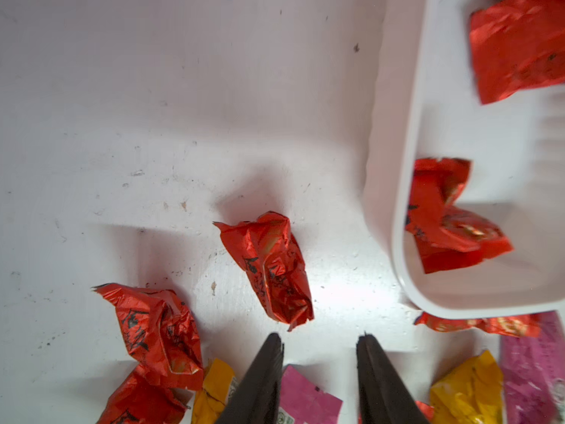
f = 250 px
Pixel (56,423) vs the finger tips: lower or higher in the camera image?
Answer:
lower
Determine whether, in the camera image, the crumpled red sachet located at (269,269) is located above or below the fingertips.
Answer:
above
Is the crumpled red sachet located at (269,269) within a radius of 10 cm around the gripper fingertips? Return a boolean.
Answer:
true
